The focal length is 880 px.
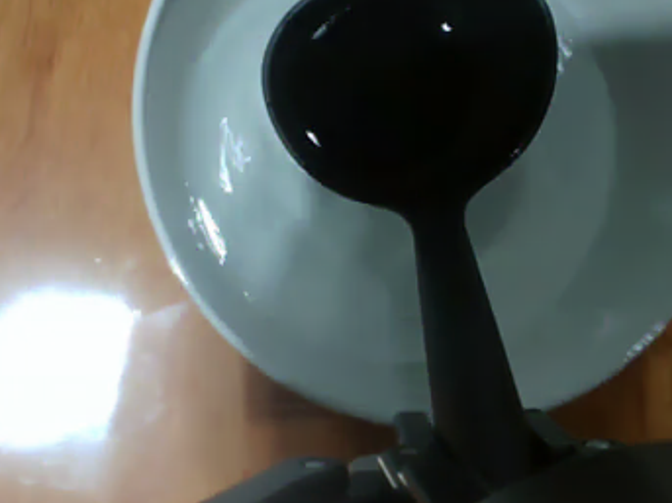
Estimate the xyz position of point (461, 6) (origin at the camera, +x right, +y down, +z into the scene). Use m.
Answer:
(0.032, -0.063, 0.229)

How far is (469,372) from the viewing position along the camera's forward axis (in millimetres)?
166

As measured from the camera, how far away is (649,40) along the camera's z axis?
29.3cm

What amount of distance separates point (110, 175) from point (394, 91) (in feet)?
0.42

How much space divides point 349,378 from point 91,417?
0.10 m

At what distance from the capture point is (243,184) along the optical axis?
307 mm

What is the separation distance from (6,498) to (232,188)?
132 mm

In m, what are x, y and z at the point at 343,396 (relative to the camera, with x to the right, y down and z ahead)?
(0.002, 0.041, 0.253)

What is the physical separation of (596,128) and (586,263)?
0.05 metres

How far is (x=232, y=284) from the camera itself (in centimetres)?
29.0

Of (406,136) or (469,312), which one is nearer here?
(469,312)

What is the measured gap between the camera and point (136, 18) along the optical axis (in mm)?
322

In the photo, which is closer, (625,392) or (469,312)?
(469,312)

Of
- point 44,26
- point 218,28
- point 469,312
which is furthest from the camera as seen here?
point 44,26

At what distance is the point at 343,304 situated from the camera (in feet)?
1.03

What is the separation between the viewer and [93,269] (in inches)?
12.42

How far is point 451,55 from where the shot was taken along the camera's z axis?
23.2 centimetres

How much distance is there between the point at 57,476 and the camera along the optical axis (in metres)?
0.31

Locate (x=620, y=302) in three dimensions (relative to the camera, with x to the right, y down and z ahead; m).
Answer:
(0.091, 0.016, 0.286)

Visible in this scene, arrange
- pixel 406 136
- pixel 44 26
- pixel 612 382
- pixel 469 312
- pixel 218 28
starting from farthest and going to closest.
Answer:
pixel 612 382, pixel 44 26, pixel 218 28, pixel 406 136, pixel 469 312

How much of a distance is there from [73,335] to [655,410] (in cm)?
22.2

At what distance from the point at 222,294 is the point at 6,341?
0.303ft

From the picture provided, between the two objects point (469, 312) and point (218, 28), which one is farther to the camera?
point (218, 28)
